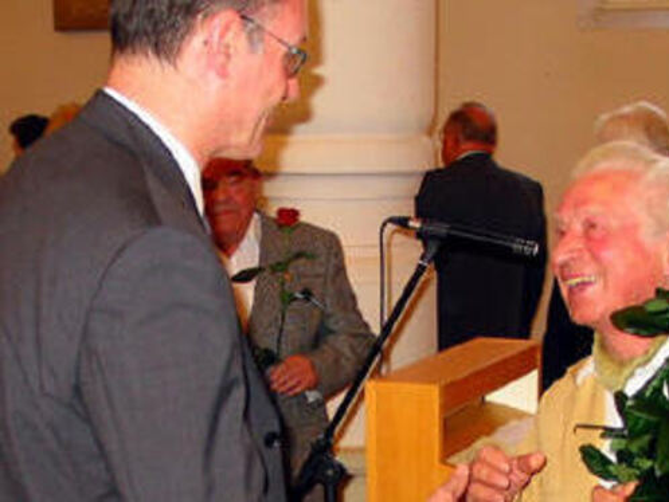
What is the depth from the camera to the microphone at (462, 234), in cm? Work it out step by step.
Edges: (385, 222), (540, 250)
Actual size across the line of sight ~ 32.9 cm
Apparent size = sqrt((540 - 385)**2 + (250 - 222)**2) = 158 px
Focal length ~ 1290 px
Depth = focal length * actual size / apparent size = 1290 * 32.9 / 158 = 268.6 cm
